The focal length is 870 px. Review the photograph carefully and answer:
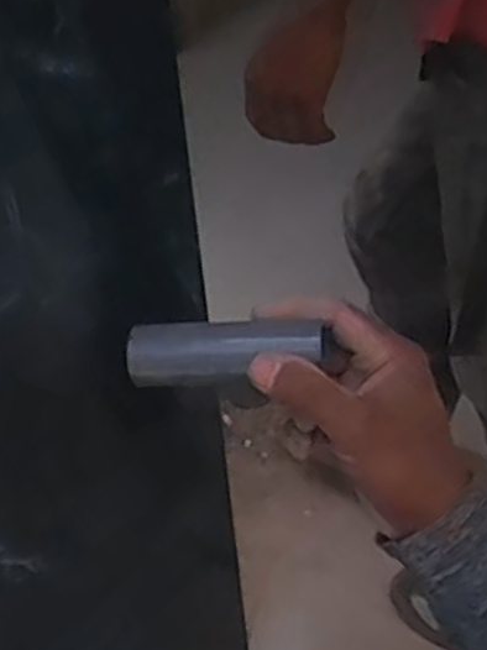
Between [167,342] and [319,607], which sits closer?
[167,342]

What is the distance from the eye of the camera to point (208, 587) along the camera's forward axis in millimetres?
862

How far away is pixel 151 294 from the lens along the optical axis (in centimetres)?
63.3

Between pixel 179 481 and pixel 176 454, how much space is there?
0.034 m

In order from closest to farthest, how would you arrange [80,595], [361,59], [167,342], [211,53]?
[167,342] < [80,595] < [361,59] < [211,53]

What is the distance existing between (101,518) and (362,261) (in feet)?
1.703

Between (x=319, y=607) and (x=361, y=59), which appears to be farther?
(x=319, y=607)

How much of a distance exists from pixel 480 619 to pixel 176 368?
0.639ft

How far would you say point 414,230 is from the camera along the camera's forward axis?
97.8 centimetres

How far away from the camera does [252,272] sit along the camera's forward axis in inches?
47.22

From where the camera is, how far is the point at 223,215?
1180mm

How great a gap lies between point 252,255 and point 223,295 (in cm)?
8.6

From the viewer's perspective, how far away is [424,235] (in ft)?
3.189

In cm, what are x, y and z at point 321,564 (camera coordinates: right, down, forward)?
(10.3, 31.4, 113.4)

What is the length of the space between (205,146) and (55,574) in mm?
674

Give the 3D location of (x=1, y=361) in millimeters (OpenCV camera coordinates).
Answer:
(-136, 21, 489)

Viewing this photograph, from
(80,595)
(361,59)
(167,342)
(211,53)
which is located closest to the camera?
(167,342)

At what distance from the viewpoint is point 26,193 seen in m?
0.481

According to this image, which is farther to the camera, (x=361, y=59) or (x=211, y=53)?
(x=211, y=53)

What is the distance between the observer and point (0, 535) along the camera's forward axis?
0.522 metres

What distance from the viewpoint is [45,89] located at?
0.487 m

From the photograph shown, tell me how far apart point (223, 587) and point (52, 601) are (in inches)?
12.07

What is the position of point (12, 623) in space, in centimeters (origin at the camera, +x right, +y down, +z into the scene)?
(-15.1, 19.6, 56.4)
